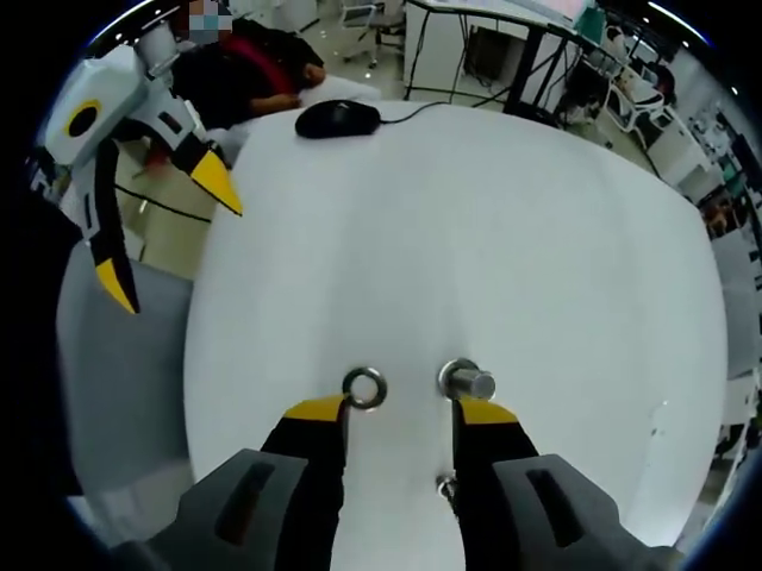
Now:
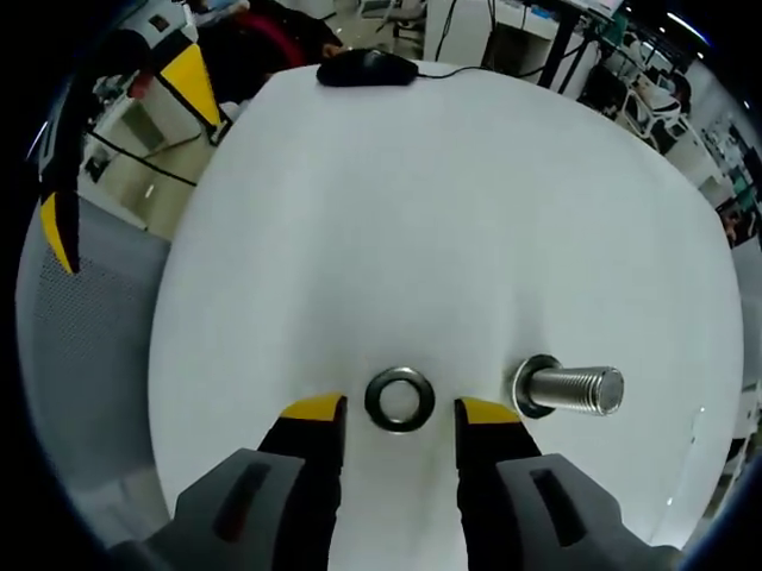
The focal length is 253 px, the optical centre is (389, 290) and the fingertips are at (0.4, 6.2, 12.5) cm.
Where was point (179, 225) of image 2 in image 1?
[199, 266]
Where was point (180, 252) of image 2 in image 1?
[202, 290]
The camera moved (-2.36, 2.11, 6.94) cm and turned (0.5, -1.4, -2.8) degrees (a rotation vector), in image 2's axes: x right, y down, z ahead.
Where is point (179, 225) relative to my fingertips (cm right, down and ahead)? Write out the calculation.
In image 1: (199, 266)
Lens distortion: too large to triangulate
Estimated depth ≈ 15.6 cm
Right of the camera ≈ -18.2 cm
Down from the camera ≈ -5.6 cm
From the fingertips = (right, down, depth) - fingertips = (-18.2, -5.6, 15.6) - (0.4, 6.2, 12.5) = (-18.6, -11.8, 3.1) cm
Would the fingertips close on that exact spot? no
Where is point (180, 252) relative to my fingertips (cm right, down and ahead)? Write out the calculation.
In image 1: (202, 290)
Lens distortion: too large to triangulate
Estimated depth ≈ 14.8 cm
Right of the camera ≈ -16.6 cm
Down from the camera ≈ -3.0 cm
From the fingertips = (right, down, depth) - fingertips = (-16.6, -3.0, 14.8) - (0.4, 6.2, 12.5) = (-17.0, -9.2, 2.3) cm
Would the fingertips close on that exact spot? no
